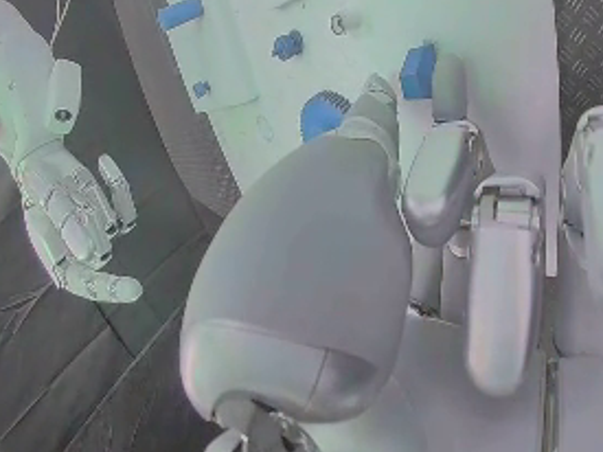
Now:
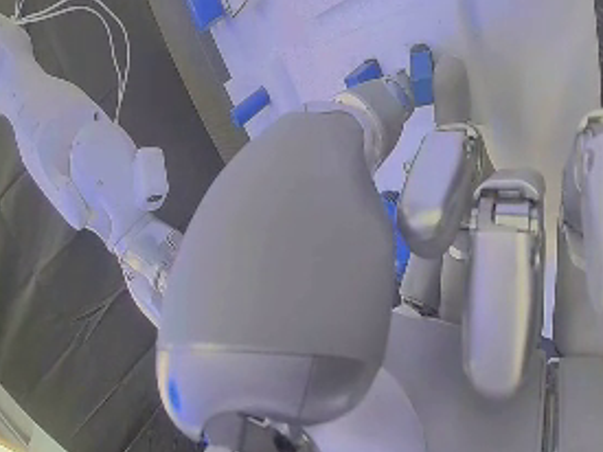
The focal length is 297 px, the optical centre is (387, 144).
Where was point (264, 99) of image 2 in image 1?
[196, 8]
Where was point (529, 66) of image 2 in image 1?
out of view
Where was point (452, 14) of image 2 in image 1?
out of view
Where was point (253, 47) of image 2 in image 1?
out of view
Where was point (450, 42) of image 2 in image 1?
out of view
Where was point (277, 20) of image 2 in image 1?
out of view
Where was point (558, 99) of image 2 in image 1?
out of view
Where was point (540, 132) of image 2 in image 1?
out of view
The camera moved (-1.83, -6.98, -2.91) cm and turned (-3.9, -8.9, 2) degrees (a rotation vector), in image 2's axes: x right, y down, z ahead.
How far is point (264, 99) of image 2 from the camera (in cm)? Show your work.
Match in image 1: (196, 8)
Lens distortion: too large to triangulate
Estimated depth ~ 25.9 cm
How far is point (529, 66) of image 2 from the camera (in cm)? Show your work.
Match in image 1: out of view, so can't triangulate
Estimated depth ~ 11.4 cm
